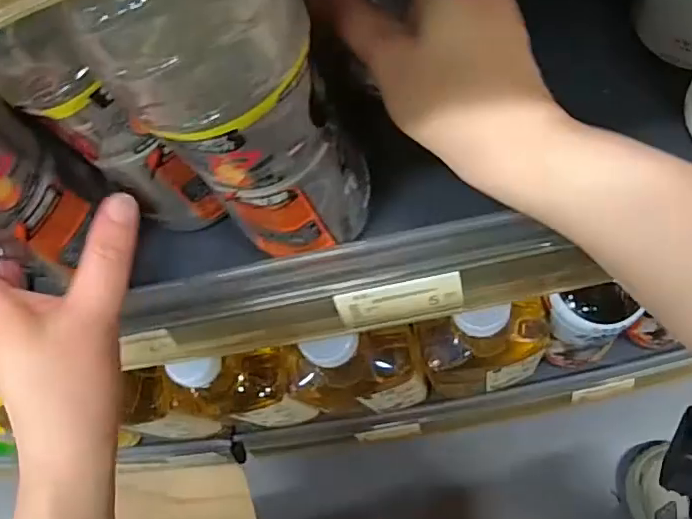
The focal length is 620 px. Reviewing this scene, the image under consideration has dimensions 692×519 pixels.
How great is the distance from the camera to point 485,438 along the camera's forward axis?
2.443 feet

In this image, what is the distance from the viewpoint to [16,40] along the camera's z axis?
19.4 centimetres

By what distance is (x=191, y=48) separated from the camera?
0.529ft

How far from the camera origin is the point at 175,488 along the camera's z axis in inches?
16.63

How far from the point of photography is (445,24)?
21.5 centimetres

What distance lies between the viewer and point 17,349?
0.221m

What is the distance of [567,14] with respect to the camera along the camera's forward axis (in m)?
0.351
